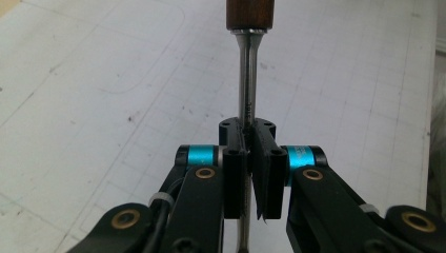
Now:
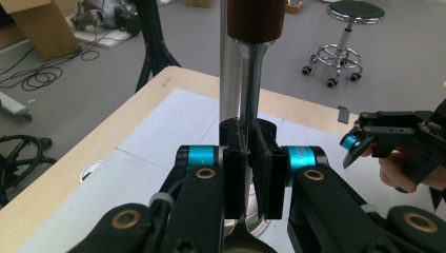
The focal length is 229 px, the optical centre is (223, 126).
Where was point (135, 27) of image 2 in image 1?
out of view
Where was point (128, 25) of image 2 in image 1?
out of view
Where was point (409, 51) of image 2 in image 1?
out of view
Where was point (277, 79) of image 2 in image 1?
out of view
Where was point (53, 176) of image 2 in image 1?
out of view
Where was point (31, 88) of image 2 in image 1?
out of view
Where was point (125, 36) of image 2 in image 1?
out of view
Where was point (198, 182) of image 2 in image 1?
on the gripper
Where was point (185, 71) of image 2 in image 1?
out of view
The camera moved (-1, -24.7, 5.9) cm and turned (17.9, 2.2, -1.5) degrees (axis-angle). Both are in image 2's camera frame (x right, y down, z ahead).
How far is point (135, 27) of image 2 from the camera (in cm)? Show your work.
In image 1: out of view, so can't triangulate
Estimated depth ≈ 207.5 cm
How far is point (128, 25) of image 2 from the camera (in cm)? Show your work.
In image 1: out of view, so can't triangulate
Estimated depth ≈ 203.5 cm
